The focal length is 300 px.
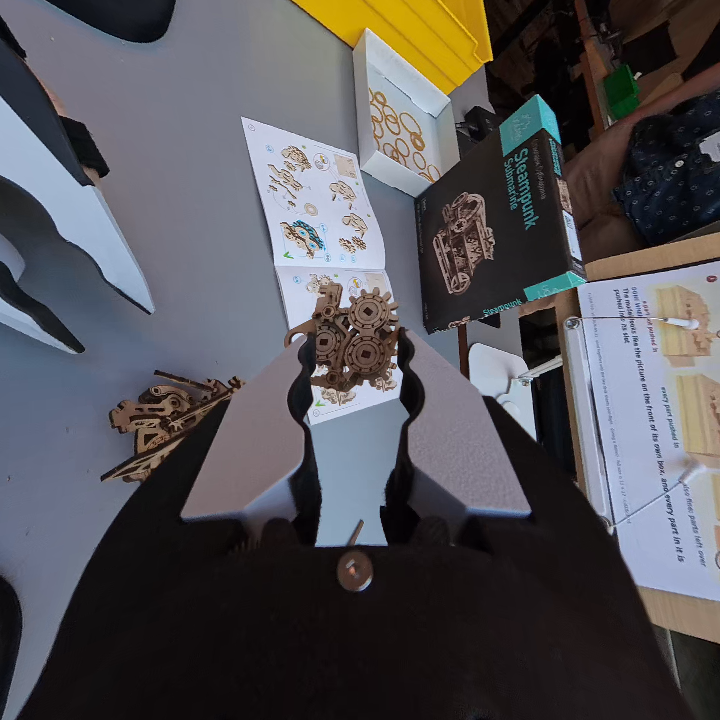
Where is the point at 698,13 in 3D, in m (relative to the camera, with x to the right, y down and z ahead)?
(4.991, -5.107, 4.450)

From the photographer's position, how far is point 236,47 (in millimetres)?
306

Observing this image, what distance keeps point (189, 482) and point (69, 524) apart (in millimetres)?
186

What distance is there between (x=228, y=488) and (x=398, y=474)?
0.136 ft

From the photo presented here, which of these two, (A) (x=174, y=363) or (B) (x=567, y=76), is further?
(B) (x=567, y=76)

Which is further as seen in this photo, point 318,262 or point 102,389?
point 318,262

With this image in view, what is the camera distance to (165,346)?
0.732 ft

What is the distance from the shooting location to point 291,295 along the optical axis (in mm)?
287

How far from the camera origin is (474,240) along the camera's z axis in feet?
1.102

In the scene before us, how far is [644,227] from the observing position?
0.682m

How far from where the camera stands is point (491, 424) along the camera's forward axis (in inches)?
3.28

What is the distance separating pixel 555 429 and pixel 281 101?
129.1cm

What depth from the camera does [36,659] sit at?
162 millimetres

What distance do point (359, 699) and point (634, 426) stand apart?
356 mm

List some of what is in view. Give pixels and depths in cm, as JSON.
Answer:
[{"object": "black kit box", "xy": [498, 233], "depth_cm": 31.2}, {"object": "wooden gear assembly", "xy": [352, 339], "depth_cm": 14.9}, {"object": "instruction sheet", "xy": [311, 195], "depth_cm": 32.2}, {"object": "clipped instruction card", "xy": [654, 428], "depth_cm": 27.6}]

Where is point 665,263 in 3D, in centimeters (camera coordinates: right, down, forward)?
(30.4, -9.6, 30.1)

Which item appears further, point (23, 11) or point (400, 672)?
point (23, 11)

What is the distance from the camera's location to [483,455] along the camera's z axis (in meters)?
0.075
